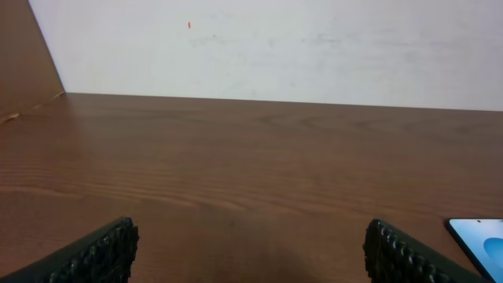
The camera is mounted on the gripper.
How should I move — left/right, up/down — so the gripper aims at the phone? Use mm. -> 251mm to the right, then 144mm down.
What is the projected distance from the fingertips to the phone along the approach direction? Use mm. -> 139mm.
